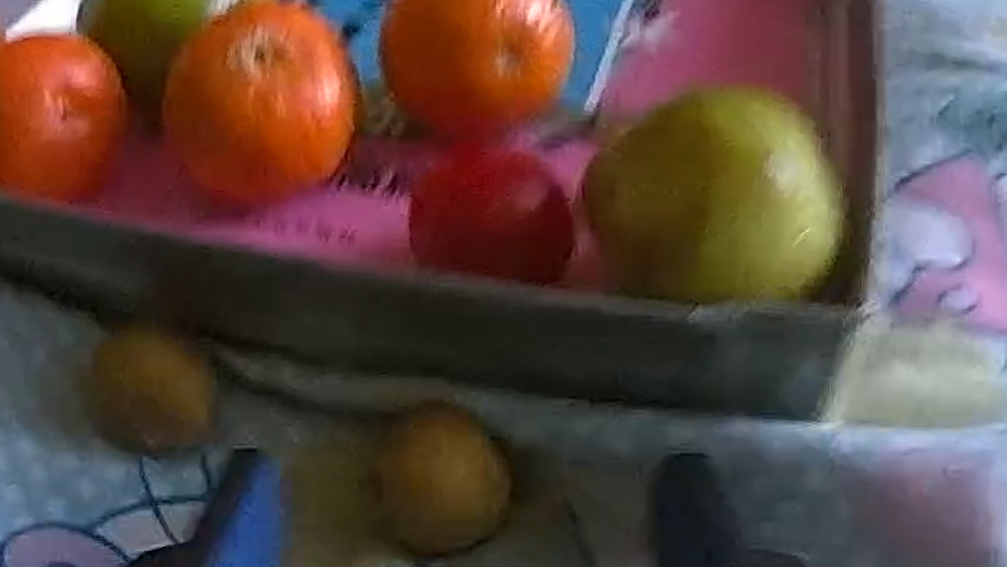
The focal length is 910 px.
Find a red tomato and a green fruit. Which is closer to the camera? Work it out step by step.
Red tomato: at (488, 210), depth ≈ 14.8 cm
Green fruit: at (715, 197), depth ≈ 12.1 cm
Depths: 12.1 < 14.8
Closer to the camera: green fruit
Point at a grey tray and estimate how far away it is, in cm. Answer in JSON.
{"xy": [749, 357], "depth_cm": 11.9}
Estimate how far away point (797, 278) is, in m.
0.12
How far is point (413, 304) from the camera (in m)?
0.13
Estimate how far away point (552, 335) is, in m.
0.12
